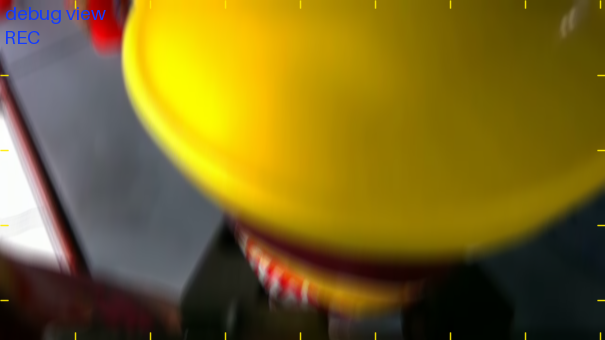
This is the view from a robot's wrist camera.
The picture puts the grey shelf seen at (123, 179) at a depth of 11.4 in.
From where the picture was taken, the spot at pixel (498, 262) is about 8.8 in away.
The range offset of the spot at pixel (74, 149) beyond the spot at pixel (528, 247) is 3.4 in.
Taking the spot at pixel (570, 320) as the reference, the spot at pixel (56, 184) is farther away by 3.6 in.
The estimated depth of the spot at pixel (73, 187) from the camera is 11.3 in.
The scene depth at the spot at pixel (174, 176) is 11.3 in.
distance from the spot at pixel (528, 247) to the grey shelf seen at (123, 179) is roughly 13.5 in
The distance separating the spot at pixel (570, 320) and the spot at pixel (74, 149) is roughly 17.2 in.
